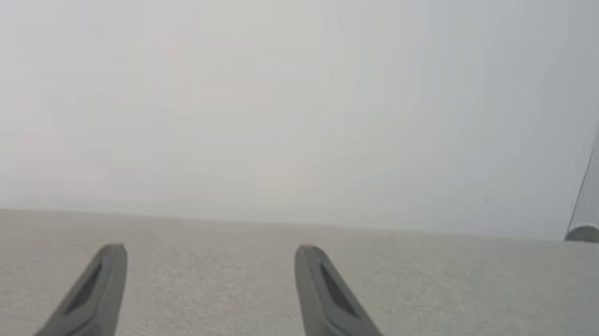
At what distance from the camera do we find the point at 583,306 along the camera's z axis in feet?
1.132

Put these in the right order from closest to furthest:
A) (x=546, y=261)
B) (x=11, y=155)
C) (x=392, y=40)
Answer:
1. (x=546, y=261)
2. (x=392, y=40)
3. (x=11, y=155)

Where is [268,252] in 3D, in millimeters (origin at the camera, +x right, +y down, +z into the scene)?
(-29, 77, 392)

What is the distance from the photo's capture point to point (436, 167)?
1.998ft

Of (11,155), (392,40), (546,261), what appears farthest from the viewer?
(11,155)

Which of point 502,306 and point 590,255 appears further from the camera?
point 590,255

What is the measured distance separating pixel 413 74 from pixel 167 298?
1.321 ft

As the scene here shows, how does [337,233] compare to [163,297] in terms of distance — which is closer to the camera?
[163,297]

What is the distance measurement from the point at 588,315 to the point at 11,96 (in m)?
0.738

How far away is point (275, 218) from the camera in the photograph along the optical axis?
655 mm

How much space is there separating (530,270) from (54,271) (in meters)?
0.407

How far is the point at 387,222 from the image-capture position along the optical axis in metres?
0.645

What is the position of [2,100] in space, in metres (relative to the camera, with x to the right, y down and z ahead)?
(-0.474, -0.111, 0.607)

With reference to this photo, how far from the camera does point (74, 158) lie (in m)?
0.638

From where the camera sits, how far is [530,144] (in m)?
0.589

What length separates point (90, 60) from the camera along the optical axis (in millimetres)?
576

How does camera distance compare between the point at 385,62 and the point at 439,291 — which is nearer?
the point at 439,291

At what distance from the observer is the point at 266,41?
556 mm

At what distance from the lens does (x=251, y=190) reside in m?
0.641

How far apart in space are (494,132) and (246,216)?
34.4 cm

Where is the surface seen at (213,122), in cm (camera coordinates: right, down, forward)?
(-12.2, -6.5, 60.3)

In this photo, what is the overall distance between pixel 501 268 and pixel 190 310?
255 mm

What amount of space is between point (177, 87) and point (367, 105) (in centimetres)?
25.6
